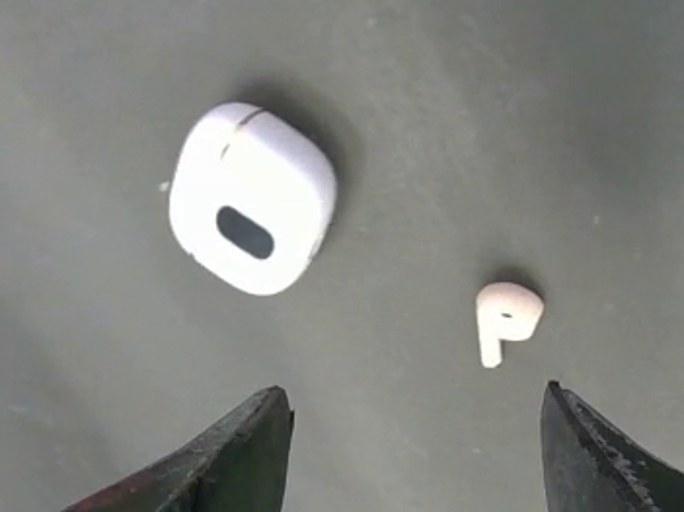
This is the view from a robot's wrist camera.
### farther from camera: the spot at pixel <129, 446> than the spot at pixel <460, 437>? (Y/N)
Y.

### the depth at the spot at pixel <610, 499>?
89 mm.

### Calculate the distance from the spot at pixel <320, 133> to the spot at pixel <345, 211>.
24 mm.

